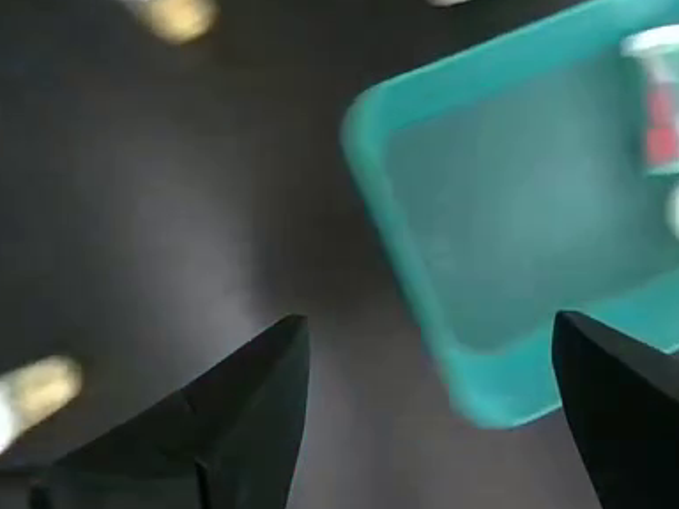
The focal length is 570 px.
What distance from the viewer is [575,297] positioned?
255 mm

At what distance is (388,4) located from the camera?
9.88 inches

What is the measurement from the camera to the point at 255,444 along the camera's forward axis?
0.075 metres

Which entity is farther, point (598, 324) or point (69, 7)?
point (69, 7)

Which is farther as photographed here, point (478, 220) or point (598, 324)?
point (478, 220)

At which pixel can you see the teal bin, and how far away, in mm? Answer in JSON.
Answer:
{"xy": [536, 267], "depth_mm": 255}

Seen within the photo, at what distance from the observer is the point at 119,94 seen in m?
0.253

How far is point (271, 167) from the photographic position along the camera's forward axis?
0.255m

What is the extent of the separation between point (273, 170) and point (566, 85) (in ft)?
0.448

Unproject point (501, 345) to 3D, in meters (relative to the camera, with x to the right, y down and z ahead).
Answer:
(0.074, 0.041, 0.257)

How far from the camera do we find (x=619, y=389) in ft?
0.260

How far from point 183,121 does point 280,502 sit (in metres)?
0.200

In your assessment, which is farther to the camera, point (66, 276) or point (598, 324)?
point (66, 276)

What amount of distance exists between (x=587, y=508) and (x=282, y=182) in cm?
20.5

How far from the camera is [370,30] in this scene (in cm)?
25.2

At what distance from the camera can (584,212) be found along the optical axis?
25.3 centimetres

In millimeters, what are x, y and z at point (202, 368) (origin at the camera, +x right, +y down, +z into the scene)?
(-59, 50, 259)

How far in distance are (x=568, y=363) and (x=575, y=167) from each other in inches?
7.04
